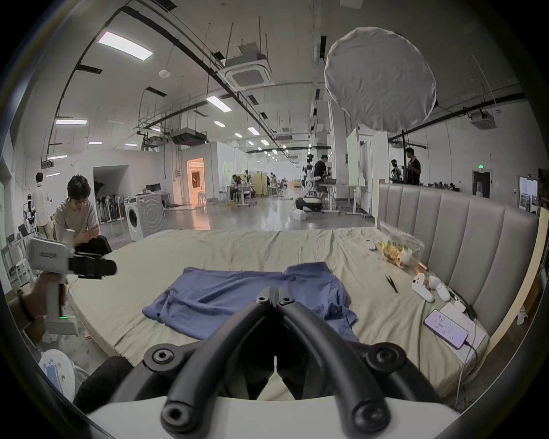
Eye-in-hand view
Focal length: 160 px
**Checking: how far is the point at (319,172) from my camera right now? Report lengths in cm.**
Estimated at 412.9 centimeters.

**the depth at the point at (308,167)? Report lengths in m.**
Roughly 4.074 meters.

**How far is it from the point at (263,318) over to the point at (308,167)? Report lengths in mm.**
That's roughly 4336 millimeters.

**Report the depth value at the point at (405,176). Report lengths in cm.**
It's roughly 114.4 centimeters from the lens.

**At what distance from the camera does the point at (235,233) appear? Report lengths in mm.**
The point at (235,233) sits about 1225 millimeters away.

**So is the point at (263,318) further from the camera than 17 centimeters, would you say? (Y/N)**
N

